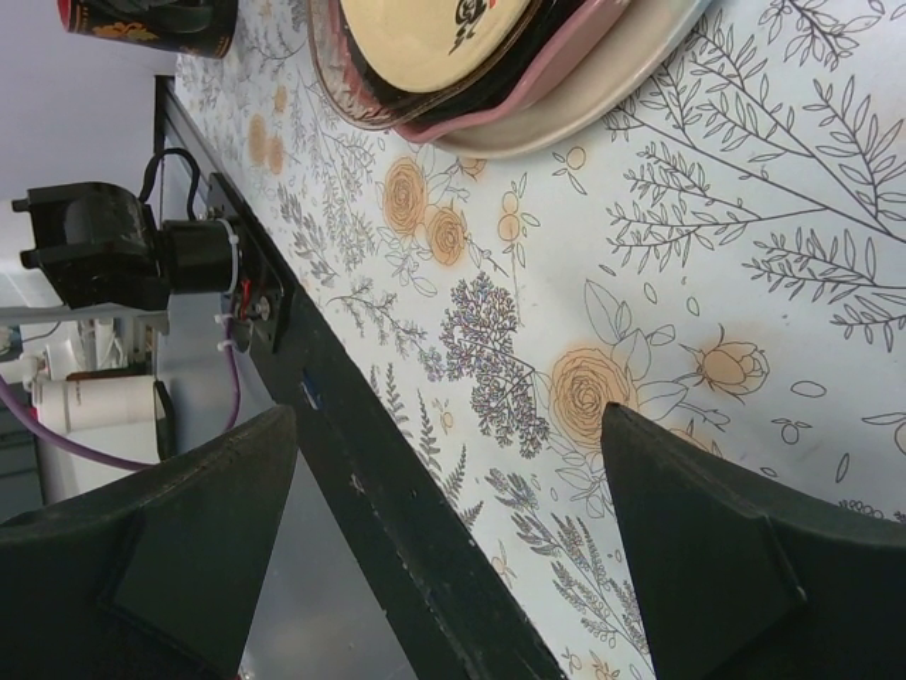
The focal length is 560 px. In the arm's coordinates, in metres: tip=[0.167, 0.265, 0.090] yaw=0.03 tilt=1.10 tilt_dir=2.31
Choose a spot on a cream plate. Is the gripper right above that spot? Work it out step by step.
Cream plate: at (653, 27)
Going straight down, the gripper lands at: (623, 383)
Offset right in the image: about 0.016 m
Offset up in the image: about 0.110 m
Image right, in the arm's axes = (cos(yaw), sin(yaw)) = (cos(0.03), sin(0.03)) = (1.000, 0.030)
Image up, in the arm's axes = (-sin(yaw), cos(yaw)) = (-0.030, 1.000)
Move = offset right * image right + offset up * image up = 0.016 * (1.000, 0.030) + 0.110 * (-0.030, 1.000) = (0.013, 0.110) m
Goal = tip + move = (0.167, 0.265) + (0.013, 0.110) = (0.180, 0.375) m
Distance to move = sqrt(0.013^2 + 0.110^2) = 0.111 m
Lined up (within 0.02 m)? 0.111 >= 0.02, so no
